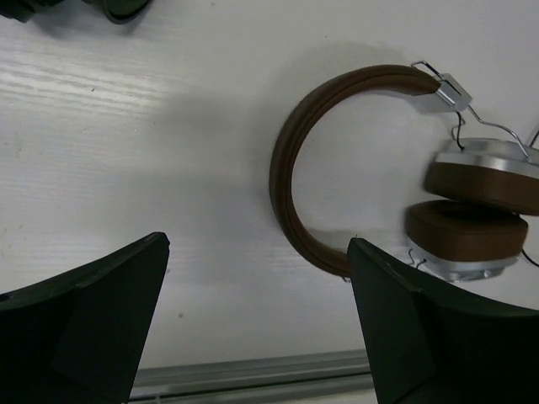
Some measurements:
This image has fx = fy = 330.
Question: Reading the camera's view from left to right, is the gripper reached before the headphones at (466, 236)?
Answer: yes

Question: Hit the headphones at (466, 236) sideways toward the nearest side edge of the frame. Which way is that, left or right?
Answer: right

Question: Coming at the brown headband at (401, 79) from the side nearest the gripper: is that from the left or right in the image?
Answer: left

Question: Reading the photo right to left like a line of Arabic text, do you come to the brown headband at (401, 79) after or before the photo's centre?
Answer: before

